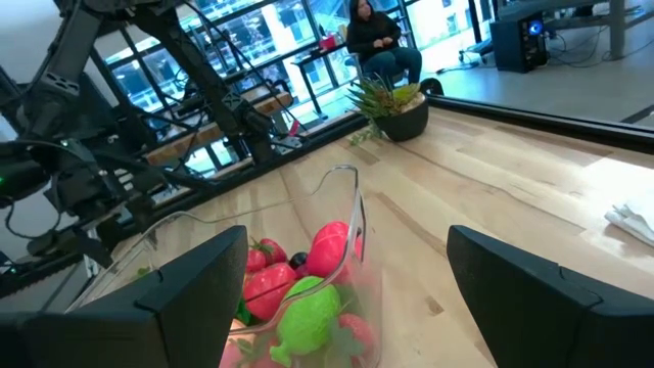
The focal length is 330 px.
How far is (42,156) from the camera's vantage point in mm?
440

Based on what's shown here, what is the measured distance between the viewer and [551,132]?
0.44 metres

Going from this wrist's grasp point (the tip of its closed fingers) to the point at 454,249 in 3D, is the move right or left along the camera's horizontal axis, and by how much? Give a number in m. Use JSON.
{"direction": "right", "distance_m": 0.032}

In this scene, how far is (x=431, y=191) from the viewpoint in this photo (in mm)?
426

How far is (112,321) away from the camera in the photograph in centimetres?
4.4

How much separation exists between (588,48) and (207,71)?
3732 mm

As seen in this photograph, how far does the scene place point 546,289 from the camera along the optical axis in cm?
7.0

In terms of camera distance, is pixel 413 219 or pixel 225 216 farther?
pixel 225 216

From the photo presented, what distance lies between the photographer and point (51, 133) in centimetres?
44.4

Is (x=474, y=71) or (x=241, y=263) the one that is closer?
(x=241, y=263)

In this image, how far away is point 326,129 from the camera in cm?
79.3

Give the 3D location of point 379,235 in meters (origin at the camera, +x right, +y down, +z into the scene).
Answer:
(0.063, 0.060, 0.388)

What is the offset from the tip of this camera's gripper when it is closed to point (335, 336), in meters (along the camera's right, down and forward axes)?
(-0.003, 0.085, 0.116)

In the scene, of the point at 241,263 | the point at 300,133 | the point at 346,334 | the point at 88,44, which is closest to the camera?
the point at 241,263

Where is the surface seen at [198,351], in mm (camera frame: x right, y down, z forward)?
(-26, 35, 68)

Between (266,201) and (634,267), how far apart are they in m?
0.49

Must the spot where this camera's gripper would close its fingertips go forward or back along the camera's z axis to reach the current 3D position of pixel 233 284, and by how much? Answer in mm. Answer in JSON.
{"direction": "back", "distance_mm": 23}

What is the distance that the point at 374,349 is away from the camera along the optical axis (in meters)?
0.26

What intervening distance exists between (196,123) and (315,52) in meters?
2.13

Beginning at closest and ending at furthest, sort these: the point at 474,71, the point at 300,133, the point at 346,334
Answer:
the point at 346,334 < the point at 300,133 < the point at 474,71

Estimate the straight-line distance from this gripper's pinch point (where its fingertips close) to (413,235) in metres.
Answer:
0.27

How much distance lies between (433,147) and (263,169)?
369mm

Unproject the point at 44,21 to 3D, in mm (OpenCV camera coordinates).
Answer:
(-2843, -1638, 3346)

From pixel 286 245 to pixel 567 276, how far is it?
0.38 metres

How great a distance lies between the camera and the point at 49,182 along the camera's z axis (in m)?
0.45

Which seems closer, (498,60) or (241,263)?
(241,263)

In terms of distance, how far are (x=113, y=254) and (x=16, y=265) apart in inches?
9.19
